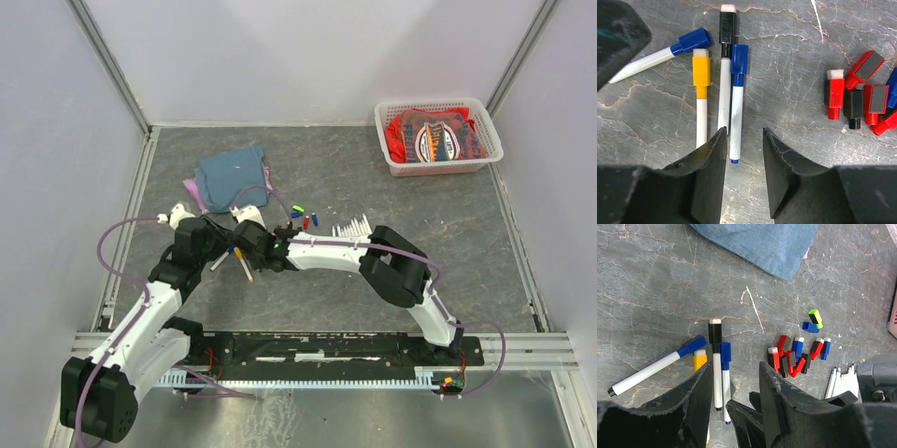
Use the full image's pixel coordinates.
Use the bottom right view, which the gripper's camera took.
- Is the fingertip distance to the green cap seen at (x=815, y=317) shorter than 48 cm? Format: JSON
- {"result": true}
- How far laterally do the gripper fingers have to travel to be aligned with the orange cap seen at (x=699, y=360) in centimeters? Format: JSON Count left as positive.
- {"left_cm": 4.1}
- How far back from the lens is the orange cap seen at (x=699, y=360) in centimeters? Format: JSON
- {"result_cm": 21.8}
